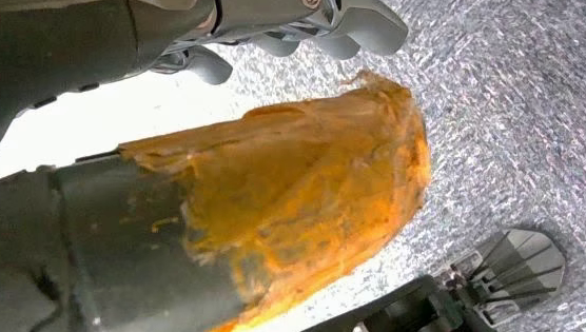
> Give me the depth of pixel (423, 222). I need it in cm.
The camera is 72.2 cm from pixel (423, 222).
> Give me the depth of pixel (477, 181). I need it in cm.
The camera is 66.8 cm from pixel (477, 181).
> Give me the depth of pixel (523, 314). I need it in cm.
The camera is 62.1 cm from pixel (523, 314).
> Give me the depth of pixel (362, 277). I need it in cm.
The camera is 78.9 cm from pixel (362, 277).
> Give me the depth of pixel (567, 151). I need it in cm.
The camera is 59.6 cm from pixel (567, 151).
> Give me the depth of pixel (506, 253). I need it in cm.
The camera is 63.0 cm from pixel (506, 253).
